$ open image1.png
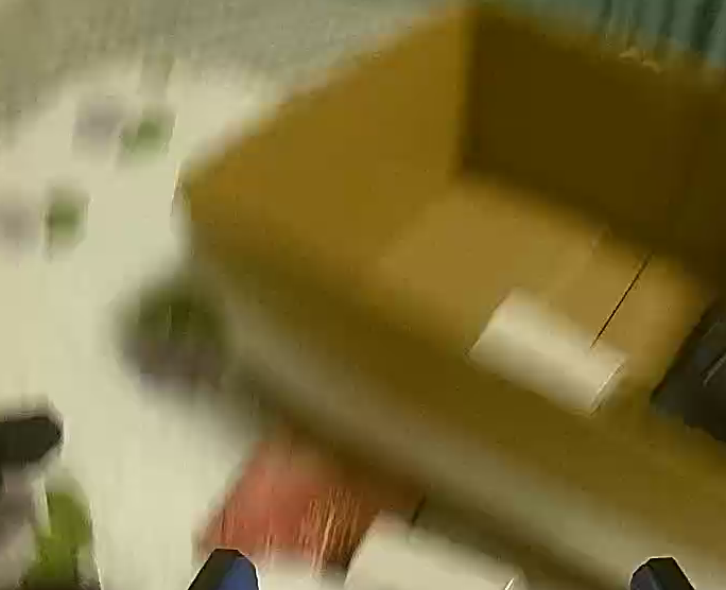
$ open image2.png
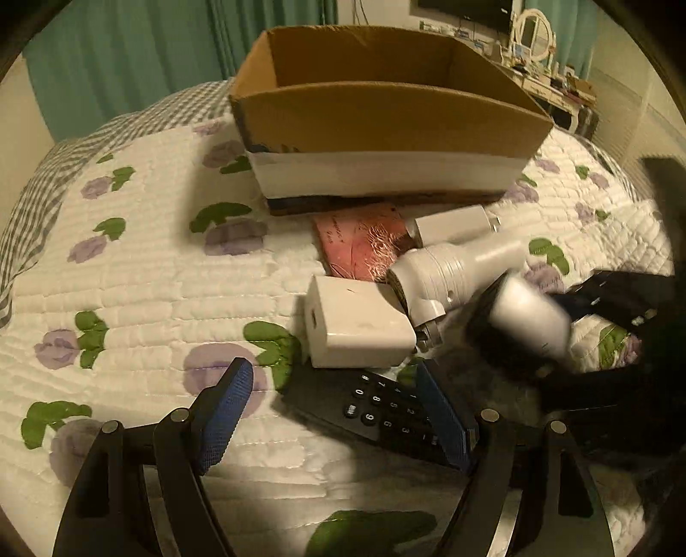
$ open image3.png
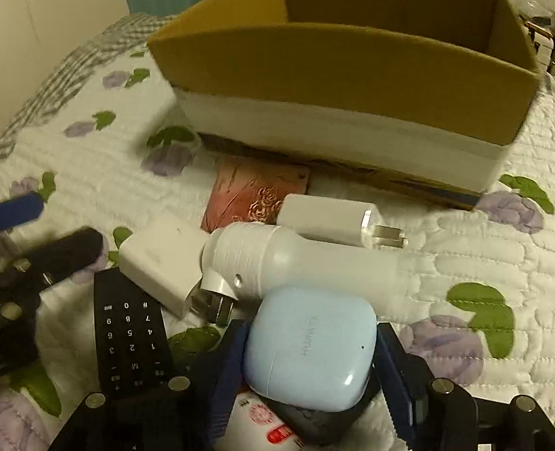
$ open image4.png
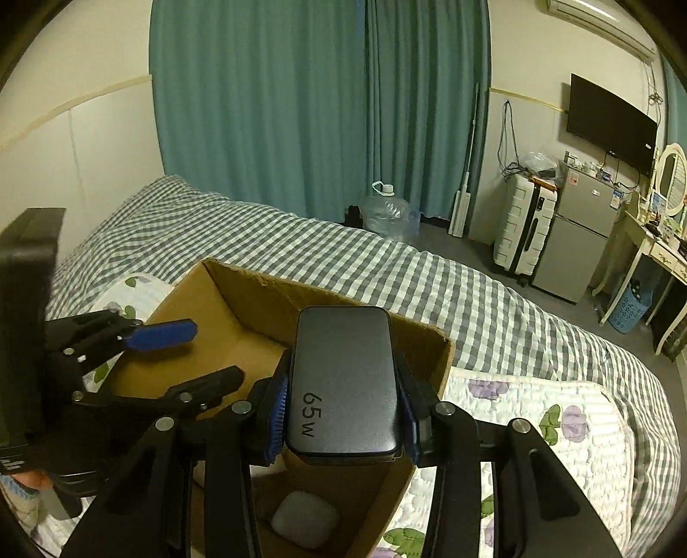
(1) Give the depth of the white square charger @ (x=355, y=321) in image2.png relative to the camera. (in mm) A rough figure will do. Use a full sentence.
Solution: The camera sees the white square charger @ (x=355, y=321) in image2.png at a depth of 126 millimetres.
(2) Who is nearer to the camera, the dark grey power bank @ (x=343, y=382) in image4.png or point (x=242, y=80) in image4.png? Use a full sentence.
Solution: Measured from the camera, the closer of the dark grey power bank @ (x=343, y=382) in image4.png and point (x=242, y=80) in image4.png is the dark grey power bank @ (x=343, y=382) in image4.png.
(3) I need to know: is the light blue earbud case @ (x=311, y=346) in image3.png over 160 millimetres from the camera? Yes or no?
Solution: No.
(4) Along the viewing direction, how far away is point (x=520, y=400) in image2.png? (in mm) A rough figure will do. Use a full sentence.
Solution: The camera depth at point (x=520, y=400) in image2.png is 128 millimetres.
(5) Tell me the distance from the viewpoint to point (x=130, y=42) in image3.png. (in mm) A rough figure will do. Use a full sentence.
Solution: The camera's distance to point (x=130, y=42) in image3.png comes out to 396 millimetres.
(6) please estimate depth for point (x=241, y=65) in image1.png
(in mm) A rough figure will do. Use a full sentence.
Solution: The z-distance from the camera to point (x=241, y=65) in image1.png is 469 millimetres.
